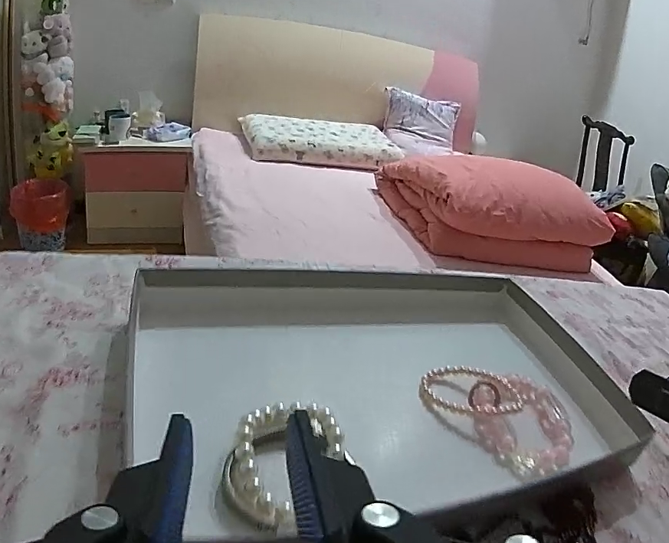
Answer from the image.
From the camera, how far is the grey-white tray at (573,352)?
34.9 cm
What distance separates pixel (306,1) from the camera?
202.7 cm
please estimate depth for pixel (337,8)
208.8 cm
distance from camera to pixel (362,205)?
158.5 cm
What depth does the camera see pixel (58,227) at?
171.2 cm
